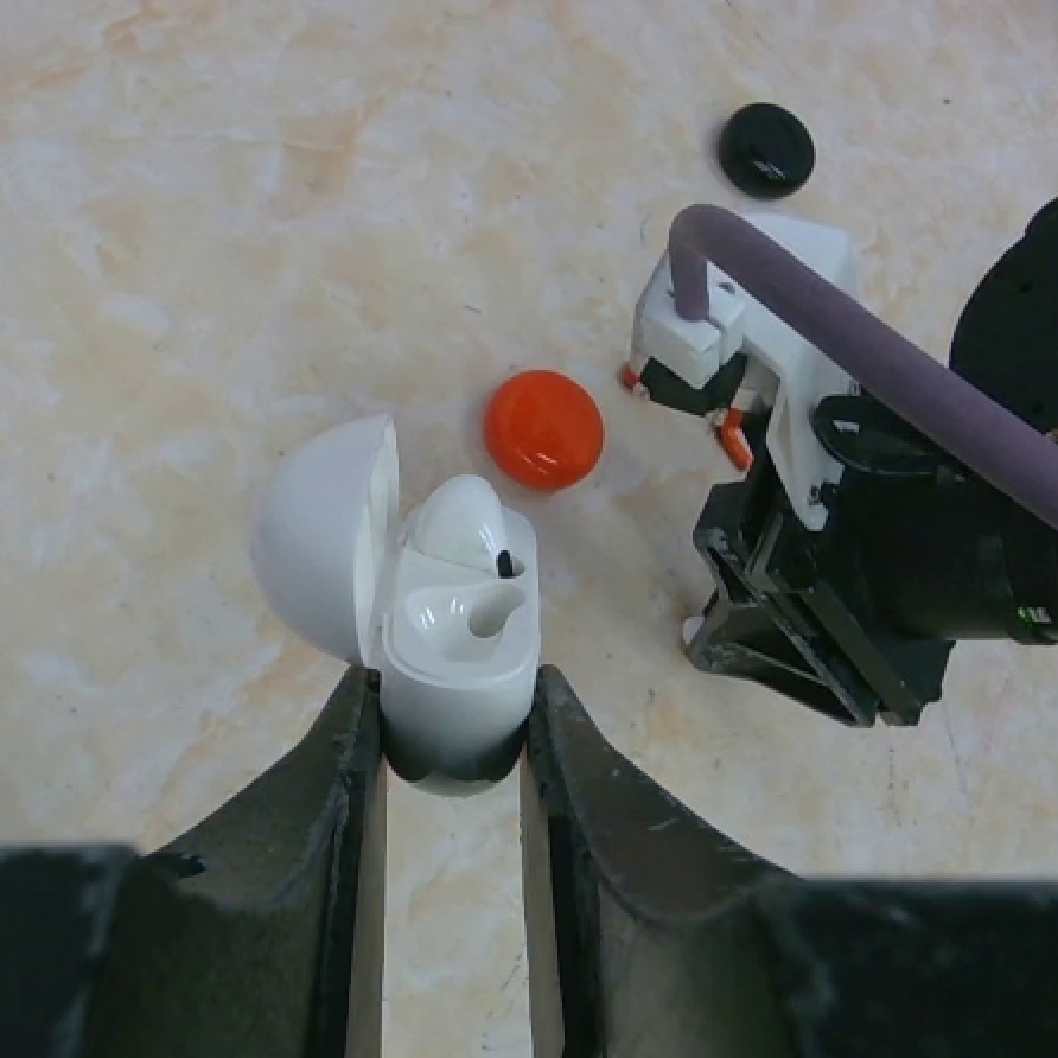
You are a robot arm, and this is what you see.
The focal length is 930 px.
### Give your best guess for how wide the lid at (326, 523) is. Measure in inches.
0.7 inches.

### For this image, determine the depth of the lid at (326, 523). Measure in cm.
12.3 centimeters.

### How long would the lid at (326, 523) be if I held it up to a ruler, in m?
0.031 meters.

